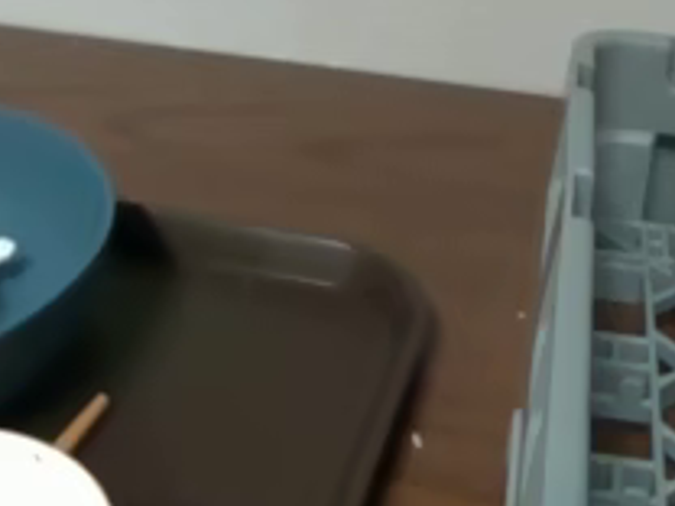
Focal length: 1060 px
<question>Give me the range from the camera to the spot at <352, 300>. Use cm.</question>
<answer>About 42.4 cm.</answer>
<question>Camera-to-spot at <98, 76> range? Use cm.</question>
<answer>About 61.1 cm.</answer>
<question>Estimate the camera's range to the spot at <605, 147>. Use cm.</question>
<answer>About 43.3 cm.</answer>
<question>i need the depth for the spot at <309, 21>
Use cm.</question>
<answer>About 62.2 cm.</answer>
